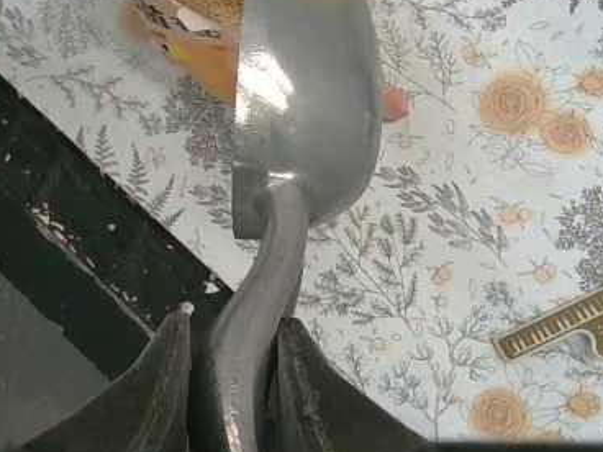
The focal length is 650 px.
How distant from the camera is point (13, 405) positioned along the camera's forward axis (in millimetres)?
519

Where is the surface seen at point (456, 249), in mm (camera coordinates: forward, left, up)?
(471, -110, -17)

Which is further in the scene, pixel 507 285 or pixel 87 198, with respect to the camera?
pixel 87 198

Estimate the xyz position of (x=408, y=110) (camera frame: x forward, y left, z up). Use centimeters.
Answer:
(47.8, -7.7, 8.3)

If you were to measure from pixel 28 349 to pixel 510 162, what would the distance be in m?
0.406

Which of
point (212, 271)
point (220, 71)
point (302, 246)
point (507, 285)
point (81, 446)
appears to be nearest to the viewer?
point (81, 446)

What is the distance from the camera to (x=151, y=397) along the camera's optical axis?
93 mm

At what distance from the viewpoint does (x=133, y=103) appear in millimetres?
510

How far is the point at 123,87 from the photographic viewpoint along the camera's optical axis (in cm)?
51.1

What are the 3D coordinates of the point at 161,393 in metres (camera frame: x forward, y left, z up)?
(0.095, 0.021, -0.025)

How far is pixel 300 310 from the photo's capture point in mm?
486

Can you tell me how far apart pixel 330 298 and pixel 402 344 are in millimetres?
62

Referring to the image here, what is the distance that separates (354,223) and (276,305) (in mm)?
348

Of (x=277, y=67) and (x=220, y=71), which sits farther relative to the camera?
(x=220, y=71)

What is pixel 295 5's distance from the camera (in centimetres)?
17.1

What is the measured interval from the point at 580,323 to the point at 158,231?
1.030 ft

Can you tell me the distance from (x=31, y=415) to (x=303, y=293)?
253 mm

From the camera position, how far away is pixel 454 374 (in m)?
0.469

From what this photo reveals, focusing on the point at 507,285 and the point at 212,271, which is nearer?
the point at 507,285

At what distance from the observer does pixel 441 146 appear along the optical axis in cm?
47.5

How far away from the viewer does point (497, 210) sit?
1.536ft

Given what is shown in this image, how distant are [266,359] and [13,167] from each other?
470 mm

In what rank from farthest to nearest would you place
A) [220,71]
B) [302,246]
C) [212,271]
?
1. [212,271]
2. [220,71]
3. [302,246]
